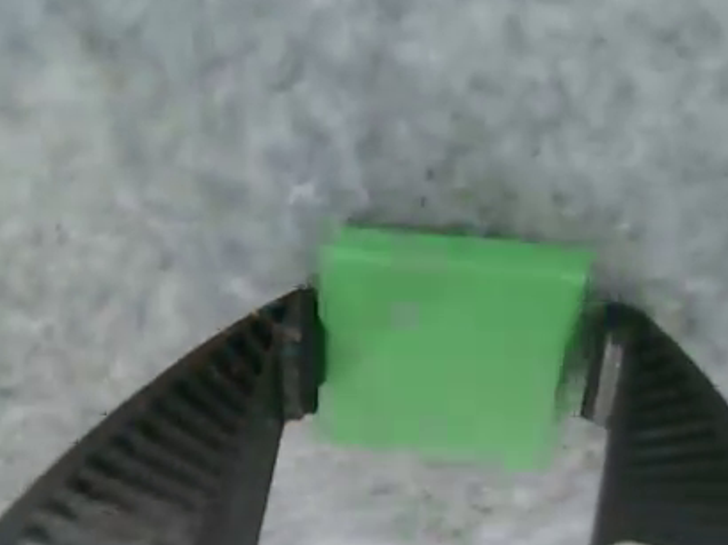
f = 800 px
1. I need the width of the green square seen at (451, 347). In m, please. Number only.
0.040
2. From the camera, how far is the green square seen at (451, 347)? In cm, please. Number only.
12.5
